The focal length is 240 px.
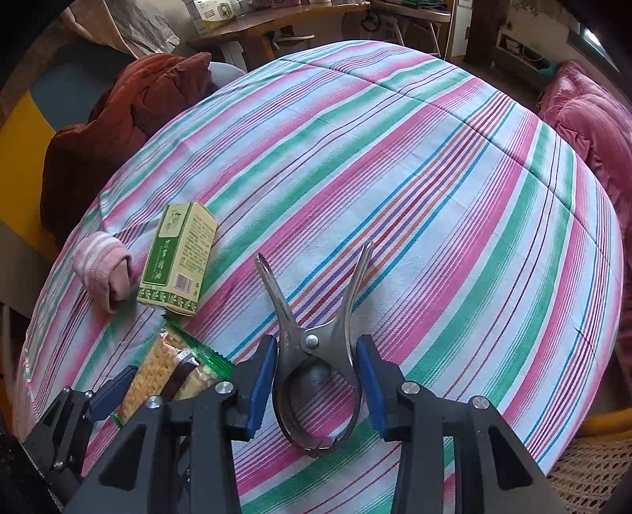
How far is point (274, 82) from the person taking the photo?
0.244 m

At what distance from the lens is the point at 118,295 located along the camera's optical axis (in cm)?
16.4

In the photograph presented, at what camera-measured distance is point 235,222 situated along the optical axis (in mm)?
179

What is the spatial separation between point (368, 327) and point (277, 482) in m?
0.121

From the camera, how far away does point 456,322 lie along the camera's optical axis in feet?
0.434

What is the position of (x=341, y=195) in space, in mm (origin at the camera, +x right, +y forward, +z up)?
(19, 172, 60)

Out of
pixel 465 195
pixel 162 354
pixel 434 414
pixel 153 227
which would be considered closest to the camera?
pixel 434 414

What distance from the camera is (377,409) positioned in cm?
7.6

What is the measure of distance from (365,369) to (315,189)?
0.443ft

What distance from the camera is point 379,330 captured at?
13.9 centimetres

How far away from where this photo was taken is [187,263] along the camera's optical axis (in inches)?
6.18

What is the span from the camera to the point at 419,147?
0.178 m

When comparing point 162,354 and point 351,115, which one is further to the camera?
point 351,115

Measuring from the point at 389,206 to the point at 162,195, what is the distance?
217 millimetres

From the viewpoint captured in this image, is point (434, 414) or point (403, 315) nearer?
point (434, 414)

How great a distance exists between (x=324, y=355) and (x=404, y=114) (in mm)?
234

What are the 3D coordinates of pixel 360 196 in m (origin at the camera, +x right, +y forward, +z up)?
(0.033, 0.170, 0.059)
